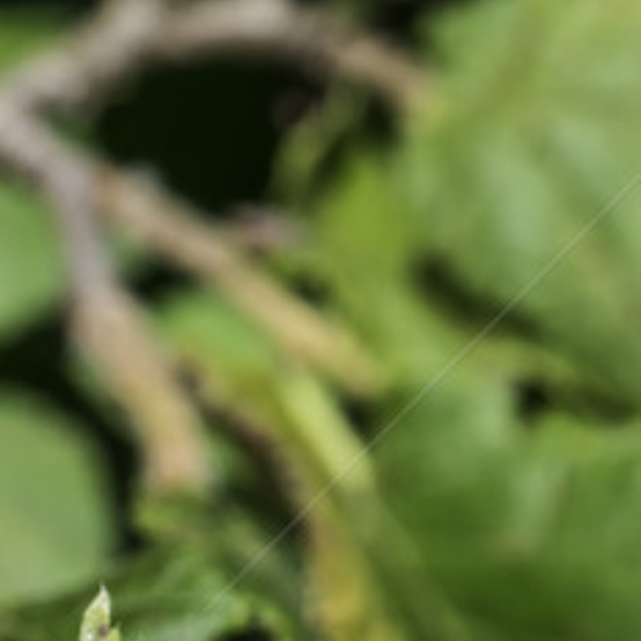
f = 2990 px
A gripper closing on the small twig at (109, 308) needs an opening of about 5 mm.
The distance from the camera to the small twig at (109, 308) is 213 mm.
